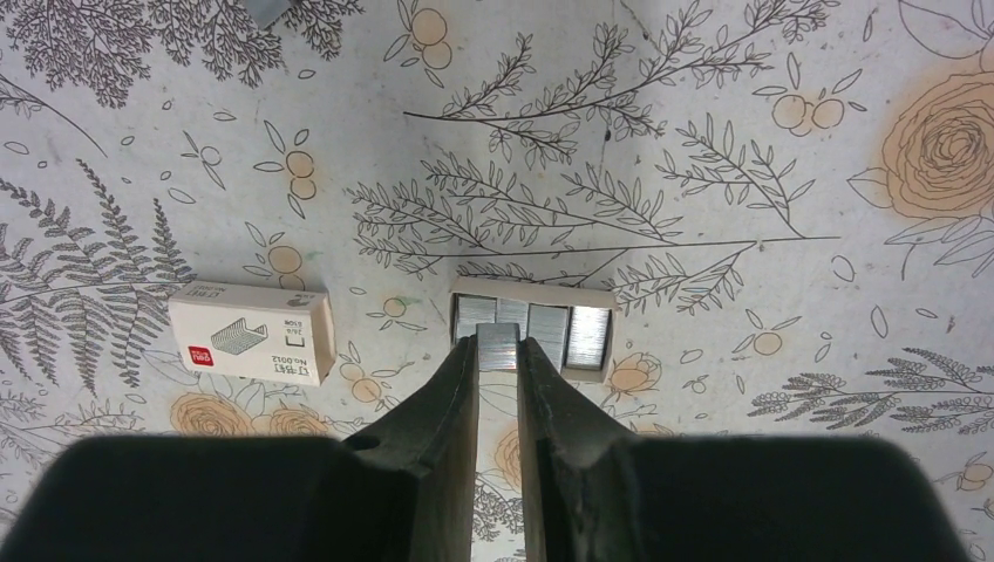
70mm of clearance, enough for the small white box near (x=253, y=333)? yes
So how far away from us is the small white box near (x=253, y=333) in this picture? approximately 17.9cm
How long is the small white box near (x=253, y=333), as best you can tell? approximately 5.6cm
